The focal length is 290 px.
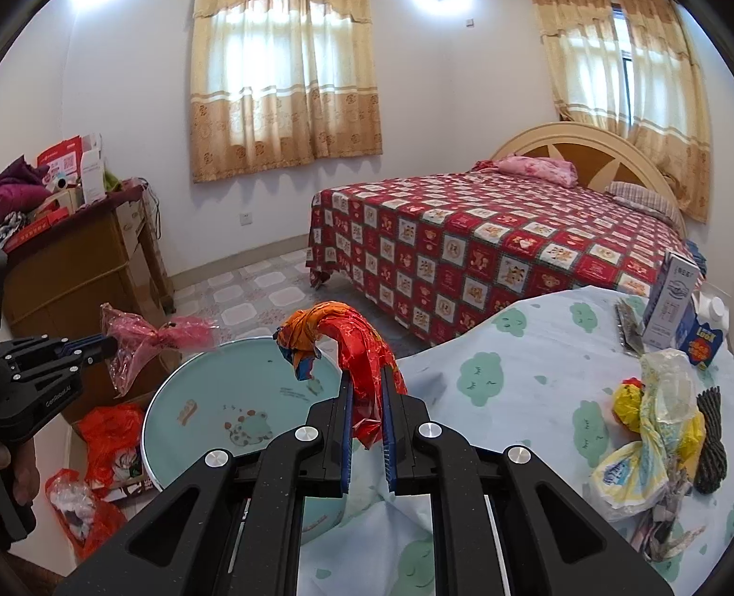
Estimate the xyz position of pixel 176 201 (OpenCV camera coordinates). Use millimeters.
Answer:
(-1273, -659, 1576)

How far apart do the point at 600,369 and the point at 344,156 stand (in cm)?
229.2

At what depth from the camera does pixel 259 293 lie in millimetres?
1682

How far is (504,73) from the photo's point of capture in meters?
1.904

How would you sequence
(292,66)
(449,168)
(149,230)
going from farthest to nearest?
1. (449,168)
2. (292,66)
3. (149,230)

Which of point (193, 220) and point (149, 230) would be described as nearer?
point (149, 230)

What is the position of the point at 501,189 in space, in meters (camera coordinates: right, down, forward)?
(0.654, -0.528, 1.244)

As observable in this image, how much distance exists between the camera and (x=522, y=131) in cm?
207.2

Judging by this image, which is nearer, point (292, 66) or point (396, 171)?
point (292, 66)

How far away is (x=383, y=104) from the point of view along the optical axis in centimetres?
215.0

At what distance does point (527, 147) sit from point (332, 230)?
203.2 cm

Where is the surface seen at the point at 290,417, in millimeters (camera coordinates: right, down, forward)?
(-107, 167, 375)

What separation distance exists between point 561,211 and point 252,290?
67.10 inches

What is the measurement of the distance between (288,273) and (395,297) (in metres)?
1.043

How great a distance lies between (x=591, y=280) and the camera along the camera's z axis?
463 millimetres

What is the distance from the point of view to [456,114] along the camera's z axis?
2.538 m

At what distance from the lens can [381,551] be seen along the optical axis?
150 mm

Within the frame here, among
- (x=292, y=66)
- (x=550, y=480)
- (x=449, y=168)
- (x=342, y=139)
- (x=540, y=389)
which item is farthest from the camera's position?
(x=449, y=168)

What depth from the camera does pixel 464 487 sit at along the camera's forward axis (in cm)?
5.1

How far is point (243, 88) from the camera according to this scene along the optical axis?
144.6cm

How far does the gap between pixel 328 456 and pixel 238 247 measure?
2202 mm

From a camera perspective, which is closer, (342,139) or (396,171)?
(342,139)

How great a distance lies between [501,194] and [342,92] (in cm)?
158.5
